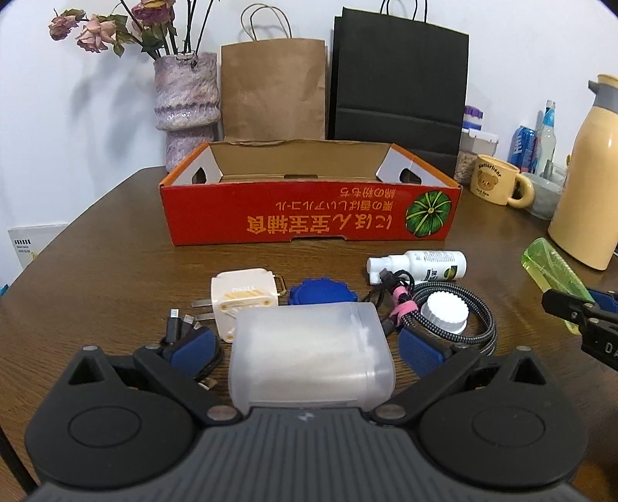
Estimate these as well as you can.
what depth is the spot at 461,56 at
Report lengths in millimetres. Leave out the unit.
389

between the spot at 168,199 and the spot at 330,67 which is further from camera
spot at 330,67

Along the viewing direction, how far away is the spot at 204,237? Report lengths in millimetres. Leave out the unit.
293

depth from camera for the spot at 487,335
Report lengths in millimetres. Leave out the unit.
184

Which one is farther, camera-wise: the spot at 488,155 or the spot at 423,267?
spot at 488,155

